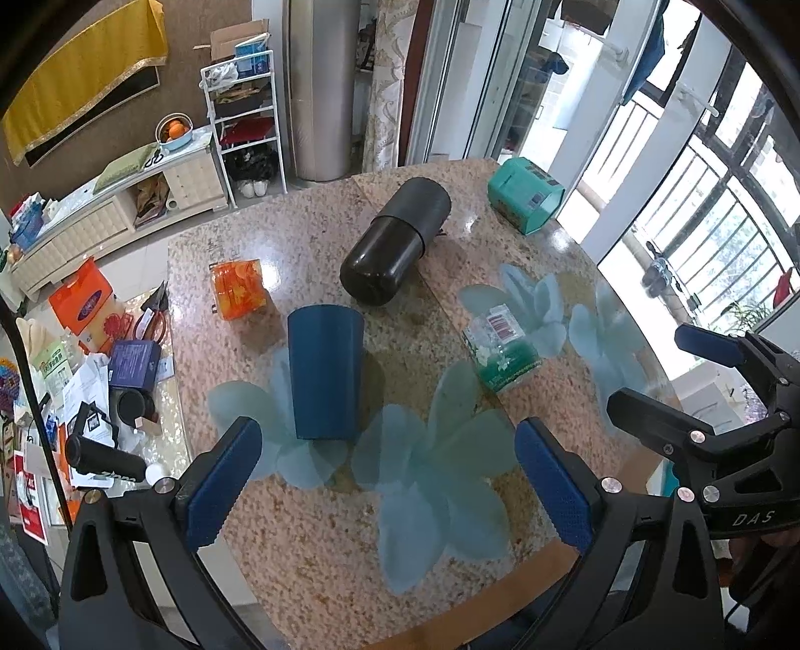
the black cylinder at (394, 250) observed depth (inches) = 12.6
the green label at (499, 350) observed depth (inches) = 11.3
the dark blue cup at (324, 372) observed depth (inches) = 10.0
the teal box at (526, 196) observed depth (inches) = 15.5
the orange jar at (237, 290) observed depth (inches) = 11.3
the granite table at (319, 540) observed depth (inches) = 9.3
